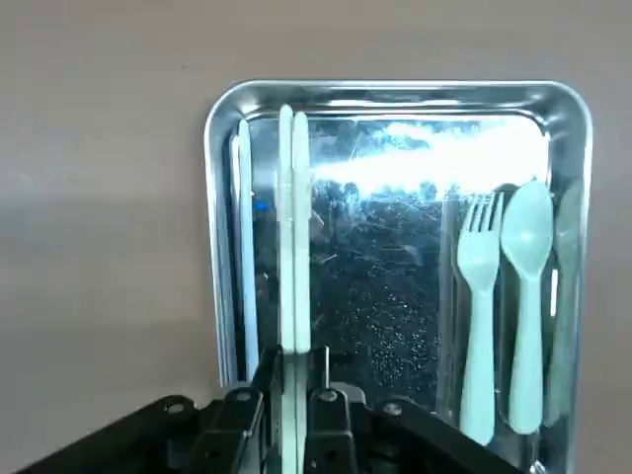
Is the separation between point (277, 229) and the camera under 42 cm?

Yes

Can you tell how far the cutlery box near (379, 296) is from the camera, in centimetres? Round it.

About 22 cm

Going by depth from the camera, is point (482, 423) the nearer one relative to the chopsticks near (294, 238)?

No

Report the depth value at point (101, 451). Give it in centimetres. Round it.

About 9 cm

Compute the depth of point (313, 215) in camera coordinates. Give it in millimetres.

About 213 mm

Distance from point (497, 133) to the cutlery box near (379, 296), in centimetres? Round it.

About 12 cm

